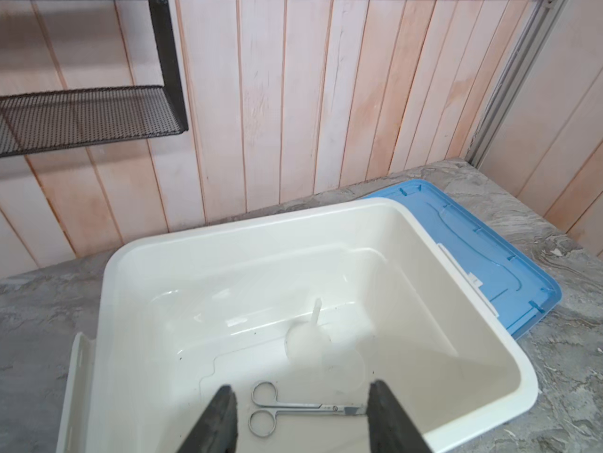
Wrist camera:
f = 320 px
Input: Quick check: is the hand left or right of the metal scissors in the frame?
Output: right
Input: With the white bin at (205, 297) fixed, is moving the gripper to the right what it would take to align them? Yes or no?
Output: no
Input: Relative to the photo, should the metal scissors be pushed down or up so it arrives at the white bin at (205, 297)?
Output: up
